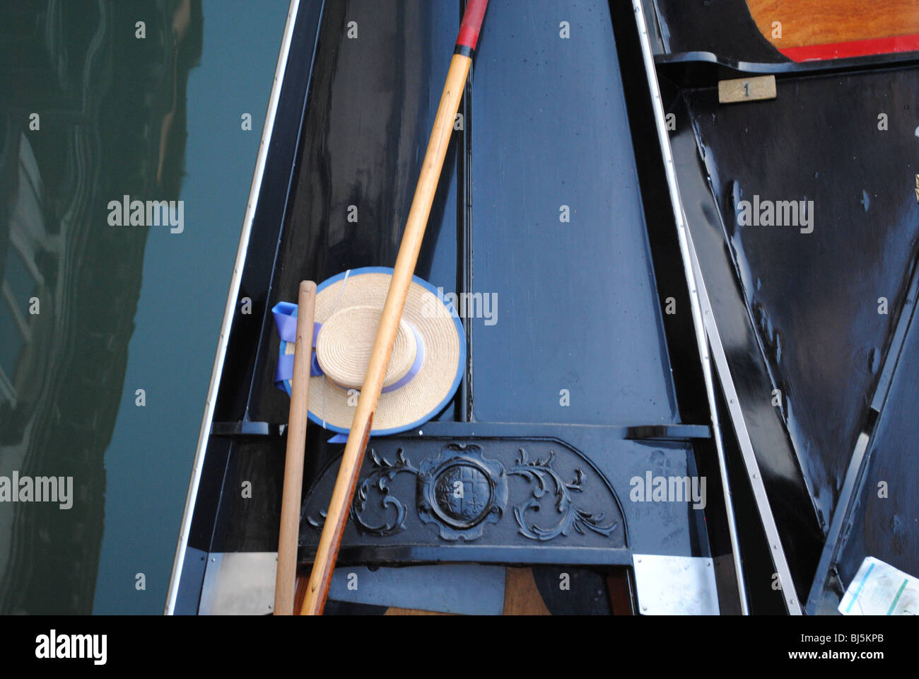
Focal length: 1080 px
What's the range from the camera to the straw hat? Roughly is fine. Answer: 2.1 m
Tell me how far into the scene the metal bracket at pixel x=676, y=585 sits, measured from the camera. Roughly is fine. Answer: 2.0 m
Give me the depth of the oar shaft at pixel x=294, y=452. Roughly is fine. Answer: 2.0 m
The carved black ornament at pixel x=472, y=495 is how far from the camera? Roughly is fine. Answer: 2.0 m
